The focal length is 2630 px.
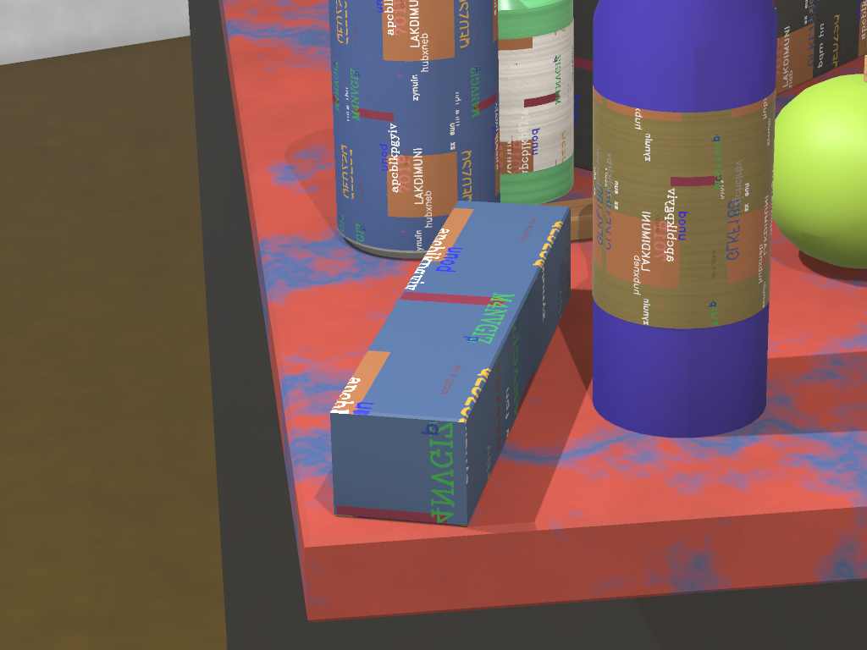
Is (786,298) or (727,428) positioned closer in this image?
(727,428)

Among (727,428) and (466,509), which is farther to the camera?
(727,428)

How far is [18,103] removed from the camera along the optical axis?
425.3 centimetres

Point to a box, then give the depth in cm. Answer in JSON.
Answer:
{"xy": [451, 366], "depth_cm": 85.1}

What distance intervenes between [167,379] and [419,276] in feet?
7.666

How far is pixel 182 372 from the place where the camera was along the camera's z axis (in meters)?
3.253

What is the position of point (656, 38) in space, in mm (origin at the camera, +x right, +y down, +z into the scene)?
(71, -91, 832)

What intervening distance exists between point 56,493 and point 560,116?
1.946m

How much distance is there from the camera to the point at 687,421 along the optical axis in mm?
881

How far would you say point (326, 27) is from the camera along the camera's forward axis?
1336 mm

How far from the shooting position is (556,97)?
3.547 feet

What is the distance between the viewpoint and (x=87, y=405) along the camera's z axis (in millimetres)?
3169

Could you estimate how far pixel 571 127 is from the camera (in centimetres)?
109.8

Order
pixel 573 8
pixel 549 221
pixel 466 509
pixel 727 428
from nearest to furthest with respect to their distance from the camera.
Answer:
pixel 466 509 → pixel 727 428 → pixel 549 221 → pixel 573 8

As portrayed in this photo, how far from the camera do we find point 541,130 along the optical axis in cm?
108.1

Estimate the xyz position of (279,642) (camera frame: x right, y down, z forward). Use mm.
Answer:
(-133, 276, 2282)

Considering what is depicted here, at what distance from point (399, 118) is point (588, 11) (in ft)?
0.424

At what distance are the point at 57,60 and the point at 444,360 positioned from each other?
3.696m
